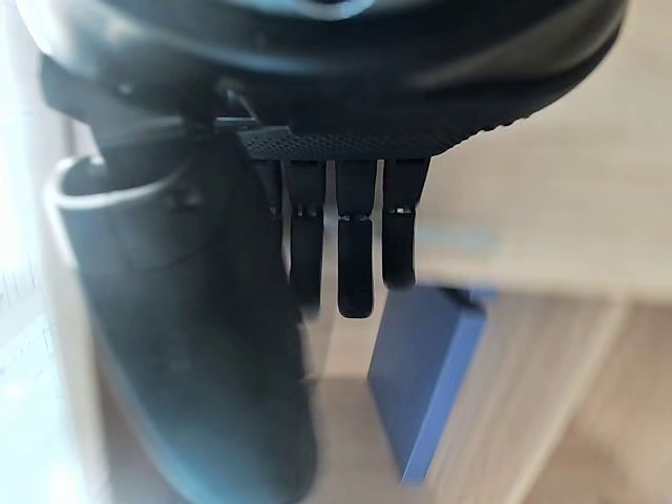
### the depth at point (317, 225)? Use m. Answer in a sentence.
The range from the camera to point (317, 225) is 0.136 metres.

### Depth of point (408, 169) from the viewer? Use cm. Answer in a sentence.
Measured from the camera, point (408, 169) is 12.0 centimetres away.

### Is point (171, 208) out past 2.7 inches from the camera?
no

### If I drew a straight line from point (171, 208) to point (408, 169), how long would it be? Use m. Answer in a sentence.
Taking depth into account, point (171, 208) and point (408, 169) are 0.094 metres apart.

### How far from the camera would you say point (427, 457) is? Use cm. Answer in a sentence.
The depth of point (427, 457) is 47.2 centimetres.

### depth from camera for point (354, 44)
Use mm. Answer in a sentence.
In this image, the depth of point (354, 44) is roughly 42 millimetres.

